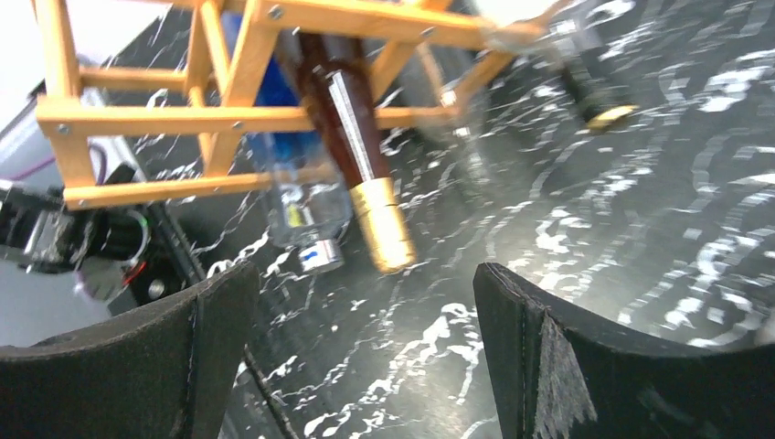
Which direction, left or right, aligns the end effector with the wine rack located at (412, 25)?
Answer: Right.
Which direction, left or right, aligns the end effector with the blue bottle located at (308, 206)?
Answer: Left.
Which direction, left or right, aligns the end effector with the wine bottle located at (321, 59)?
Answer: Left.
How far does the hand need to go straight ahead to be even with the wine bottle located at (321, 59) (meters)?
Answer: 0.186 metres.
